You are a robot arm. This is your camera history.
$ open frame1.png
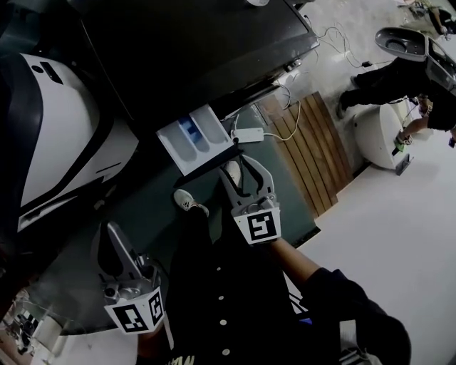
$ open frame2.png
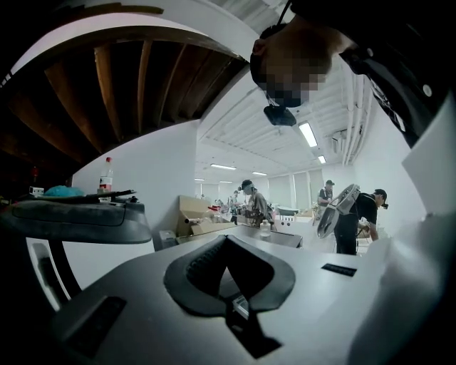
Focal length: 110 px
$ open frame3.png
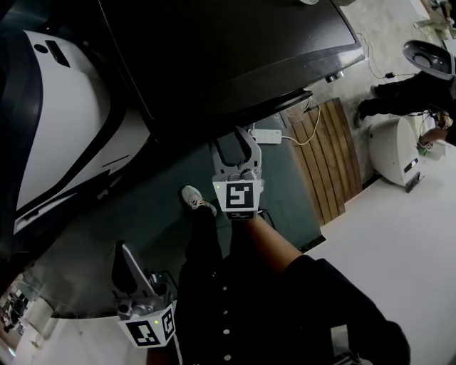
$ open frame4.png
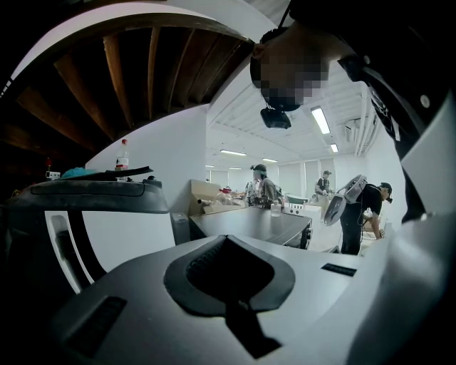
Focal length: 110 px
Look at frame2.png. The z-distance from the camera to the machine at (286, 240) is 0.51 m.
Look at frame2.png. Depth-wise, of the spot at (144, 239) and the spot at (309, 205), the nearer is the spot at (144, 239).
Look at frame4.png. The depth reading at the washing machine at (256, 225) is 0.53 m.
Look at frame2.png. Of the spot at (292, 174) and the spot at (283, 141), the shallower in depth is the spot at (283, 141).
